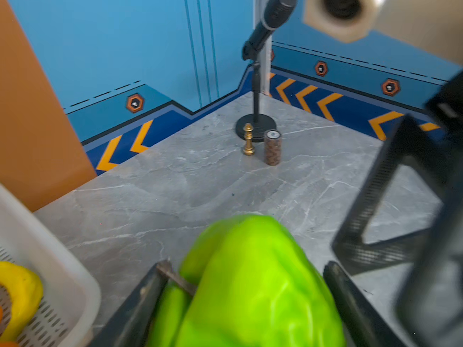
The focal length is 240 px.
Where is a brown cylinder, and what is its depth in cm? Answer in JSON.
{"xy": [272, 134], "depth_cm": 53.2}
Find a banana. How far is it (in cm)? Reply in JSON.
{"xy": [8, 275], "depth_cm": 33.4}
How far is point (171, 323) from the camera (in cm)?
7.2
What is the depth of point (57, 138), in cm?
47.2
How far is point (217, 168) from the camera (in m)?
0.553
